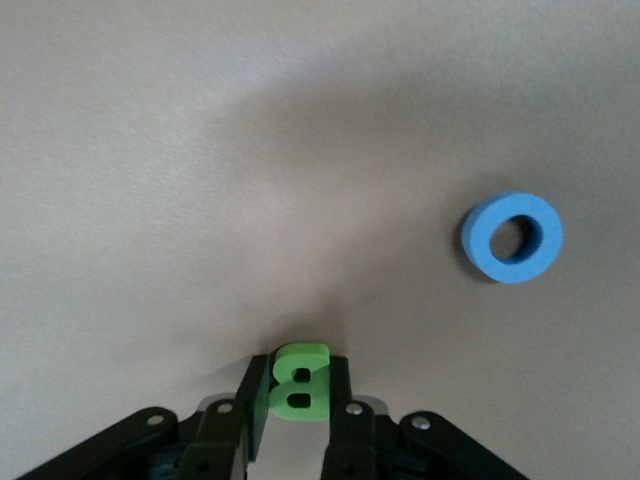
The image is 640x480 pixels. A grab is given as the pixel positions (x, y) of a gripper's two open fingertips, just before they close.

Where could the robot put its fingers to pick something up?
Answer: [[466, 297], [552, 167]]

